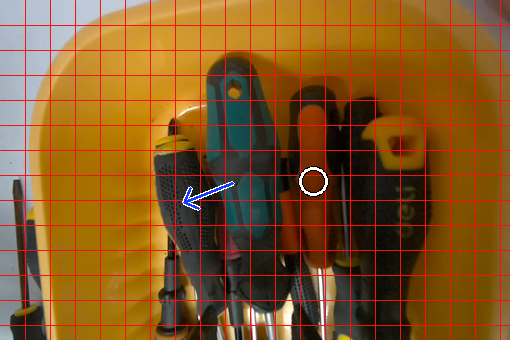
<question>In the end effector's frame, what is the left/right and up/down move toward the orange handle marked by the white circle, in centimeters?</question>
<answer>The move is 2.9 centimeters to the right and 4.1 centimeters up.</answer>
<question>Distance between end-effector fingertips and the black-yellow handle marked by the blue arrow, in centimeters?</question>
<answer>Distance is 5.3 centimeters.</answer>
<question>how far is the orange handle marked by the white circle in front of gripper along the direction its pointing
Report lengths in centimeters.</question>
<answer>The orange handle marked by the white circle: 3.5 centimeters.</answer>
